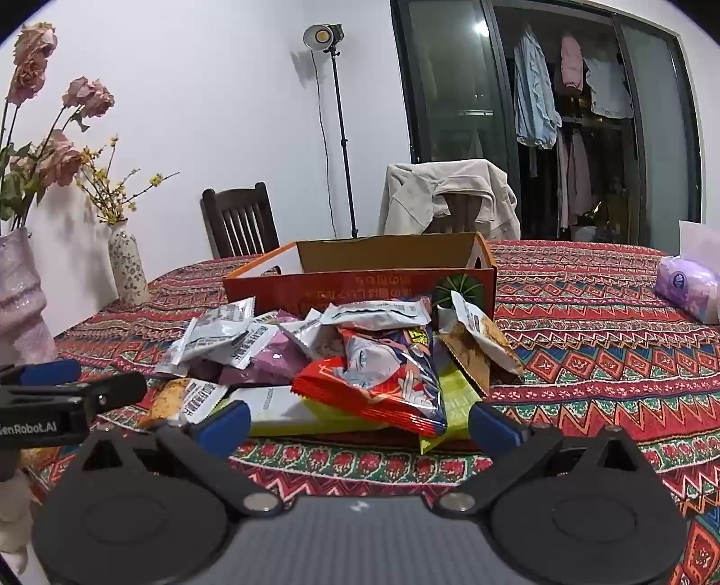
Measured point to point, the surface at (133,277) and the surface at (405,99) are 191.5 centimeters apart.
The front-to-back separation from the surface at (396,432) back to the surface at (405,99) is 152.5 centimeters.
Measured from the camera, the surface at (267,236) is 134.5 centimeters away.
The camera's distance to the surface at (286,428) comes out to 22.4 centimeters.
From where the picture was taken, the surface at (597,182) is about 274.1 centimeters away.
